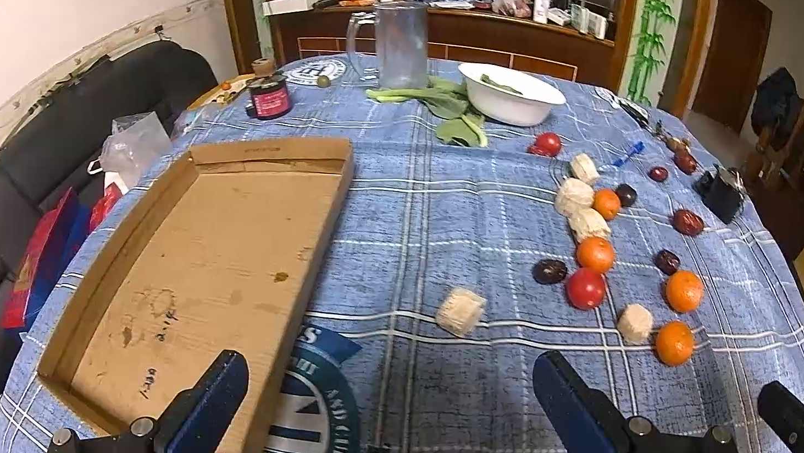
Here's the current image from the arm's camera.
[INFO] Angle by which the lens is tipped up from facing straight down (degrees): 47°
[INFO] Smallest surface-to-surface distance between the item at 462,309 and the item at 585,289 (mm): 68 millimetres
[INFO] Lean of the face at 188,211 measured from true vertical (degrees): 89°
